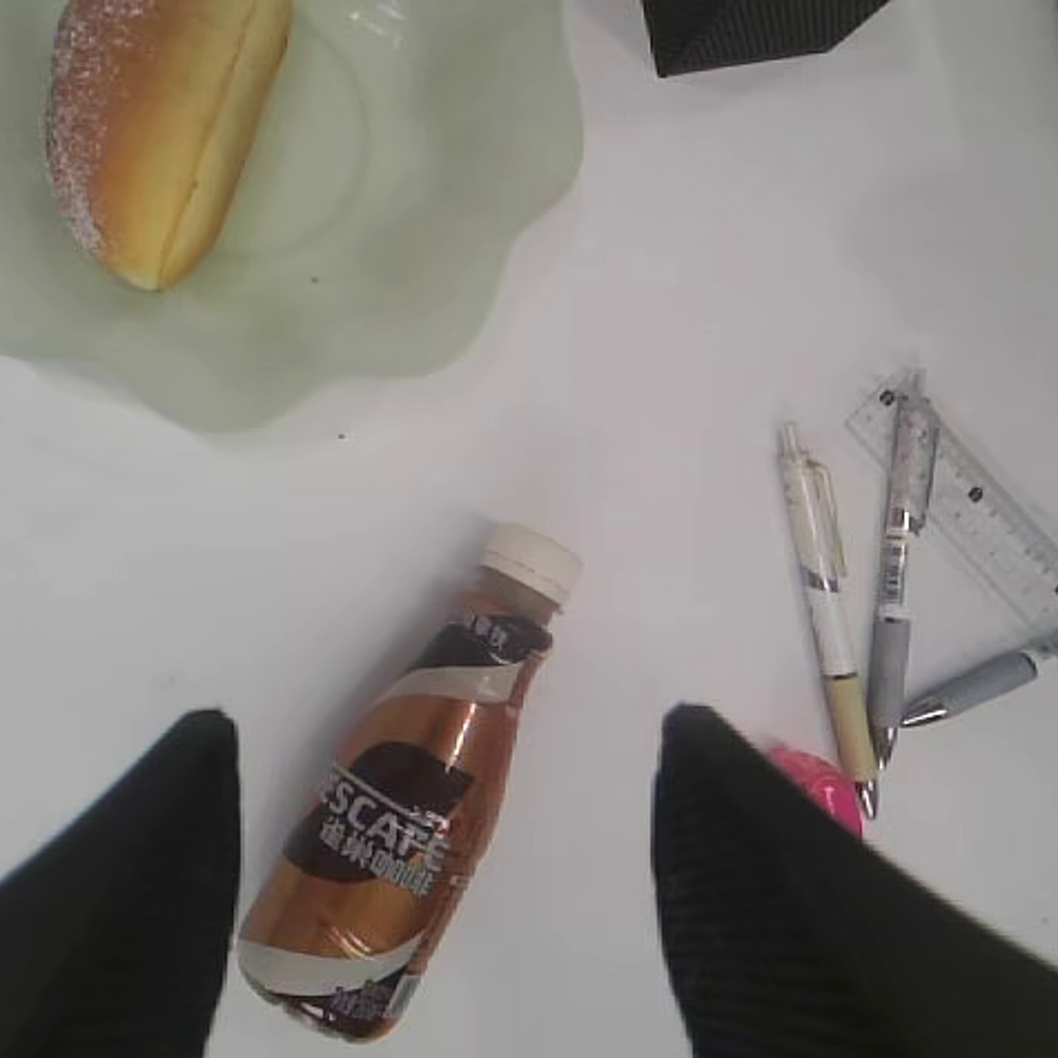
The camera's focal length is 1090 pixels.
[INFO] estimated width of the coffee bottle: 52 mm.
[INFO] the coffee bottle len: 163 mm.
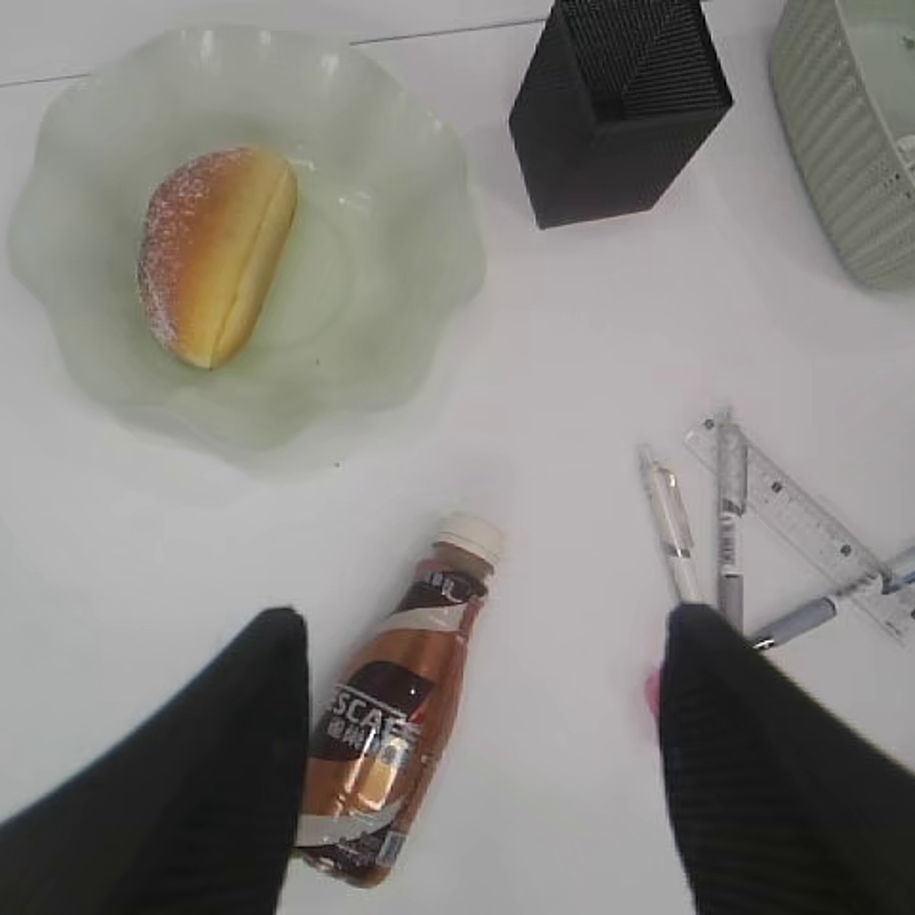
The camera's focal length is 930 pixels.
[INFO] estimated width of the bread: 61 mm.
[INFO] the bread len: 107 mm.
